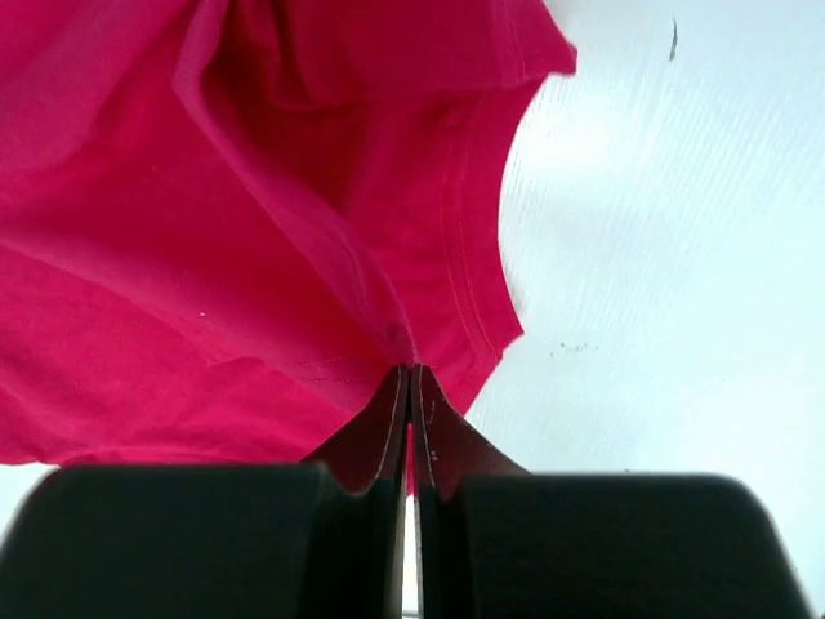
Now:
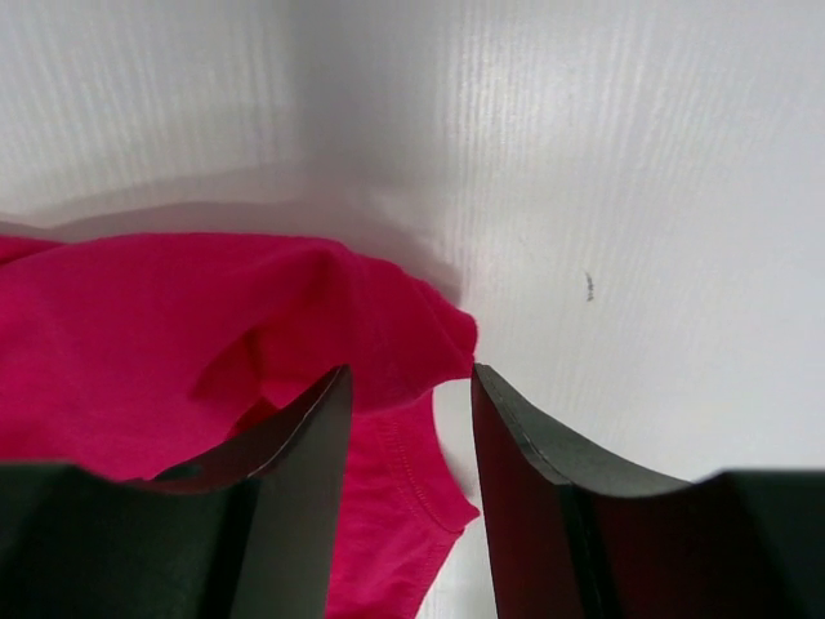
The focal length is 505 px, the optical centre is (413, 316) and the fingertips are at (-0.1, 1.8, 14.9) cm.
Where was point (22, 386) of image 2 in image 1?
out of view
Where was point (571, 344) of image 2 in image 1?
[643, 118]
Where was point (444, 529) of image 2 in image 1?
[485, 343]
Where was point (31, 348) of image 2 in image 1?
out of view
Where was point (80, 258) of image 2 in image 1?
out of view
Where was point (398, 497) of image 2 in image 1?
[448, 290]
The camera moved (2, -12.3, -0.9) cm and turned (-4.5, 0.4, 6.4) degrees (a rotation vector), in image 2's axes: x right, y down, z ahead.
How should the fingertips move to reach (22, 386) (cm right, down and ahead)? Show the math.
Match in image 1: out of view, so can't triangulate
Depth ≈ 16.3 cm
Right of the camera ≈ -12.8 cm
Down from the camera ≈ 2.3 cm
From the fingertips = (right, down, depth) − fingertips = (-12.8, 2.3, 16.3) − (-0.1, 1.8, 14.9) = (-12.7, 0.5, 1.4) cm
Between the fingers? no
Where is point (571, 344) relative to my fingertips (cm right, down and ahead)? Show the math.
Match in image 1: (643, 118)
Lens distortion: small
Without the rotation = (643, 118) rotated by (4.5, -0.4, -6.4) degrees = (621, 46)
Shift in y = 46 − 344 = -298 px
Pixels from centre = 46 − 316 = -270 px
Depth = (focal length × move down − pixels from centre × move ahead) / shift = (505 × (-12.3) − (-270) × (-0.9)) / (-298) = (-6211.5 − 243) / (-298) = -6454.5 / (-298) = 21.7 cm
Right of the camera = (x − centre x) × depth / focal length = (571 − 413) × 21.7 / 505 = 6.8 cm
Down from the camera = (y − centre y) × depth / focal length = (344 − 316) × 21.7 / 505 = 1.2 cm
From the fingertips = (right, down, depth) − fingertips = (6.8, 1.2, 21.7) − (-0.1, 1.8, 14.9) = (6.9, -0.6, 6.8) cm
Between the fingers? no
